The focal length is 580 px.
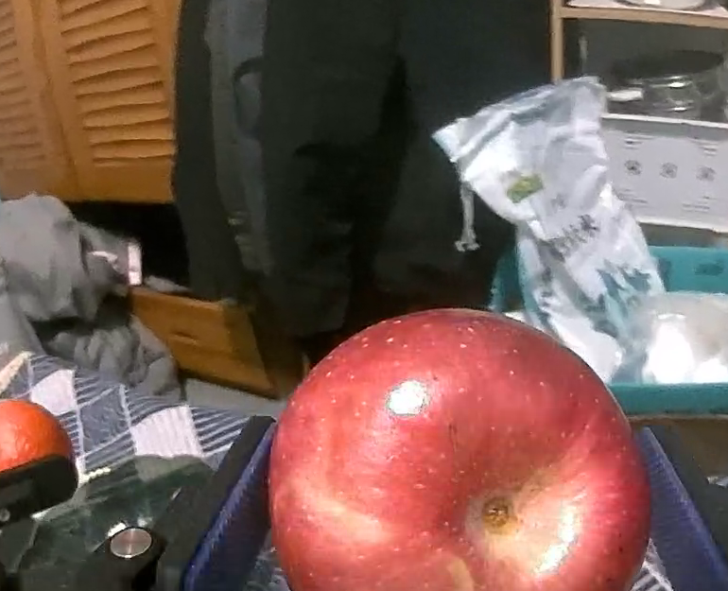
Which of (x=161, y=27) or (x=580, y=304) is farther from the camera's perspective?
(x=161, y=27)

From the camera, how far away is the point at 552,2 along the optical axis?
0.70 m

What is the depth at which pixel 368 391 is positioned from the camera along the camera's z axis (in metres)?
0.09

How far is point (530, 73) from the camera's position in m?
0.72

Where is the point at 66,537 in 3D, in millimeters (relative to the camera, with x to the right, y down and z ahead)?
(-292, 228, 473)

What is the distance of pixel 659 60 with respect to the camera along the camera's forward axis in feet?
2.66

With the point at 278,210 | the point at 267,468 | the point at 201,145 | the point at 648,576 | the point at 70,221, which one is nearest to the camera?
the point at 267,468

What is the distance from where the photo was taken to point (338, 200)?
71.4 centimetres

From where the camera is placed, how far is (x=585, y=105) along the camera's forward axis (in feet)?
2.10

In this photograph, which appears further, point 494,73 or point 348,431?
point 494,73

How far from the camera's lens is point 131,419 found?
60.2cm

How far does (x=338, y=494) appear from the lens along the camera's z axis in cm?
8.4

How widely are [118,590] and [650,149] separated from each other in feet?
2.64

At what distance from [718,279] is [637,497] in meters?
0.77

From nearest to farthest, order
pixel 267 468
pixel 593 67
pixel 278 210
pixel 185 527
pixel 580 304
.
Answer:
1. pixel 185 527
2. pixel 267 468
3. pixel 580 304
4. pixel 278 210
5. pixel 593 67

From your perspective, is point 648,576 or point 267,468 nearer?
point 267,468

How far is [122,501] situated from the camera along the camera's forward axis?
0.51 meters

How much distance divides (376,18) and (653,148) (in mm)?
409

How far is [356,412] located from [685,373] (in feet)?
1.97

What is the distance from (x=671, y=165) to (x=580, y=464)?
0.76 meters

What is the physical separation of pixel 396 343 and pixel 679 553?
59 mm

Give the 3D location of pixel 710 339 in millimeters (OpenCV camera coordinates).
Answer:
(383, 53, 567)

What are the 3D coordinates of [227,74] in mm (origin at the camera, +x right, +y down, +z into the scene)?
(-179, -274, 687)
